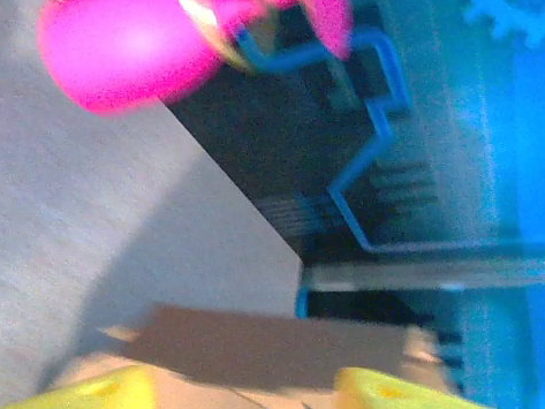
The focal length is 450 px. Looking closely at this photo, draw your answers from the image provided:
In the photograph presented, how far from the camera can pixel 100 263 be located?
46.1cm

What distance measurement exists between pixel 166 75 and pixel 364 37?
28.0 centimetres

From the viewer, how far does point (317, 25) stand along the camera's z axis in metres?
0.221

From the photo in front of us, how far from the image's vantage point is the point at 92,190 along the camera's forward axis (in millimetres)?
464

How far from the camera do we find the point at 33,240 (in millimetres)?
393

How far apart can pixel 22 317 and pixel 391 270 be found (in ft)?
2.298

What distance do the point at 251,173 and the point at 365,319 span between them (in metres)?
0.404

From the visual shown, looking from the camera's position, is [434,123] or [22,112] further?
[434,123]

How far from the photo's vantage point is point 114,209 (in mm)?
488

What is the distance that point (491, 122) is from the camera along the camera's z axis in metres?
0.562

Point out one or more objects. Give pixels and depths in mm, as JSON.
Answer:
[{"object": "glossy pink goblet", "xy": [129, 47], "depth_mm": 255}]

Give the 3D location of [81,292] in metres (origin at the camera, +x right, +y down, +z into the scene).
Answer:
(-0.192, 0.088, 0.434)

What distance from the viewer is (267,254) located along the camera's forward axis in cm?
81.5

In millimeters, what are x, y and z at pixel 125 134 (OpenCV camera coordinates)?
(-173, -82, 518)

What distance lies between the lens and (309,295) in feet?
3.228

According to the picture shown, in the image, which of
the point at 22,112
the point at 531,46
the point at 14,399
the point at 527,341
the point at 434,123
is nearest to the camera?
the point at 14,399

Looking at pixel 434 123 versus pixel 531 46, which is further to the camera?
pixel 434 123

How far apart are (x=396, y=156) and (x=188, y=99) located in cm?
29.4
